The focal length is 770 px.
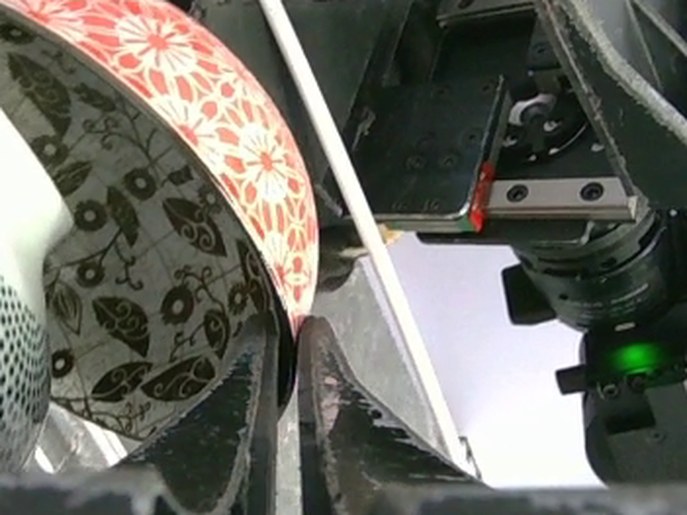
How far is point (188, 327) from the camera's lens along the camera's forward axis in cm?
18.1

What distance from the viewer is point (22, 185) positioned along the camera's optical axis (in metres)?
0.10

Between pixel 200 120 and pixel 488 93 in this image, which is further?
pixel 488 93

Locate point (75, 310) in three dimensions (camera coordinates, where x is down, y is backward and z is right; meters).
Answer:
(0.013, -0.183, -0.065)

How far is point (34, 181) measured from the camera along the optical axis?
10.7 cm

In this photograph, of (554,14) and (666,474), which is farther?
(666,474)

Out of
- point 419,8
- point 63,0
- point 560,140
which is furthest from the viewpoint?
point 419,8

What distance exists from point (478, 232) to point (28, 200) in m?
0.14

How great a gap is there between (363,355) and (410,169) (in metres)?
0.35

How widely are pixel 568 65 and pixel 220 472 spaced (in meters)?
0.10

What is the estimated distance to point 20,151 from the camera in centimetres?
10.5

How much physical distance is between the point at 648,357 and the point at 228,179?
211mm

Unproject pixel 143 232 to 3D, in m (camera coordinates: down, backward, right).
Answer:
(-0.006, -0.181, -0.048)

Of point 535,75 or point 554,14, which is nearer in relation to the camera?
point 554,14

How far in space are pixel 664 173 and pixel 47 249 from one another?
124 mm

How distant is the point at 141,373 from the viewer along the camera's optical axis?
18.1 centimetres

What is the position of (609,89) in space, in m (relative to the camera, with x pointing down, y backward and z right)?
(-0.032, -0.145, 0.050)

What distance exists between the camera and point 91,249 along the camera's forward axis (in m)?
0.18

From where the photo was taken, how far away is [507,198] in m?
0.21

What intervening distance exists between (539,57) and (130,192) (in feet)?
0.41

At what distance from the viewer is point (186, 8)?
266 mm

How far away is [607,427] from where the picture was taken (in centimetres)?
28.8

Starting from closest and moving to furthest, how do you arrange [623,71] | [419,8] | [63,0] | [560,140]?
[63,0], [623,71], [560,140], [419,8]
